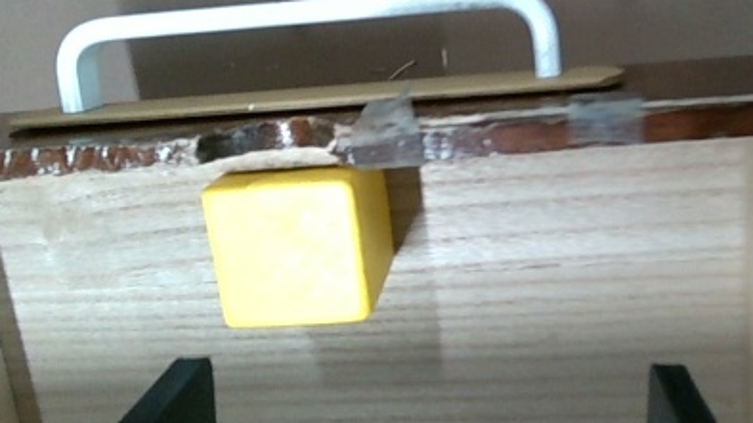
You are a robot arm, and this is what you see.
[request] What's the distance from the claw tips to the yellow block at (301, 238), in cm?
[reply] Around 8.8 cm
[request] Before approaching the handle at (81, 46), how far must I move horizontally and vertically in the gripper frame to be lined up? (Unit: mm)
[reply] 123 mm to the left, 72 mm up
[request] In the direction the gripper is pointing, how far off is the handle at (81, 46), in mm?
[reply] Around 90 mm
